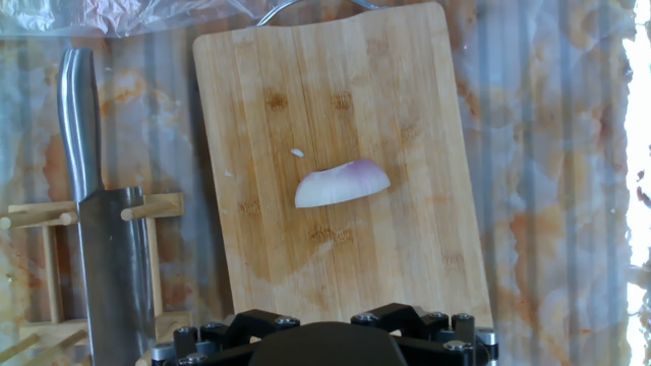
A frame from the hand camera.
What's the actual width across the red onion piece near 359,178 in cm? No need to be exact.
3
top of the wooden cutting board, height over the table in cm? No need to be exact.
2
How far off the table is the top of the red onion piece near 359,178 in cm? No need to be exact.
5
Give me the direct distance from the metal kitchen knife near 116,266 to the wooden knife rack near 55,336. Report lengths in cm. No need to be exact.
10
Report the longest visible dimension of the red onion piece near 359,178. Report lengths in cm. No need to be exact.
8
